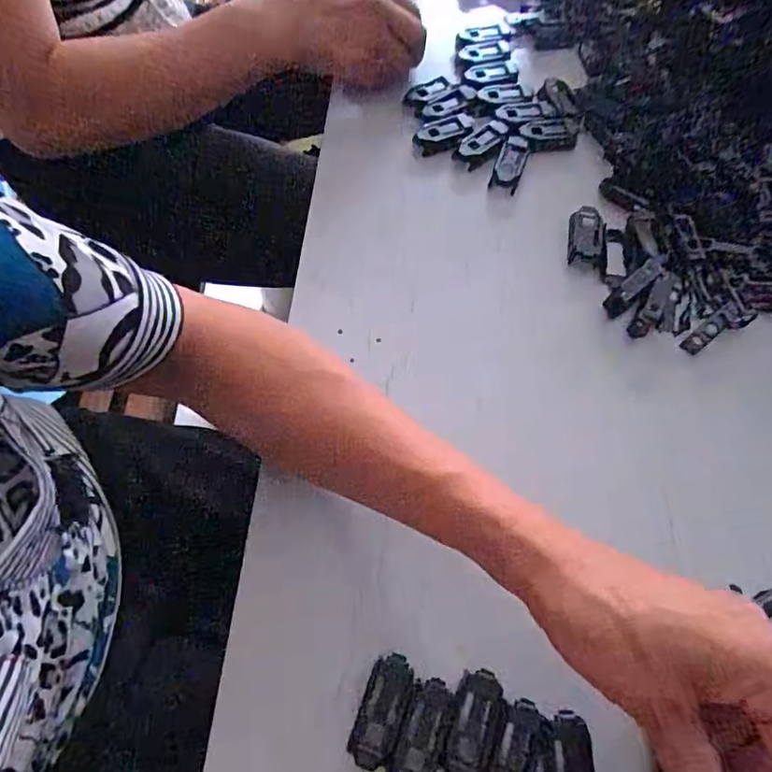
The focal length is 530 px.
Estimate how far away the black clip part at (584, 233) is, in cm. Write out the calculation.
Edge pixels: (588, 206), (586, 265)
Real size ≈ 4.3 cm
Size in the image = √((588 - 586)² + (265 - 206)²) = 59 px
Distance = focal length × real size / size in the image = 530 × 4.3 / 59 = 38.6 cm
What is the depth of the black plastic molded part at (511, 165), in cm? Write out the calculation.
Edge pixels: (519, 135), (501, 188)
Real size ≈ 4.4 cm
Size in the image = √((519 - 501)² + (188 - 135)²) = 56 px
Distance = focal length × real size / size in the image = 530 × 4.4 / 56 = 41.6 cm
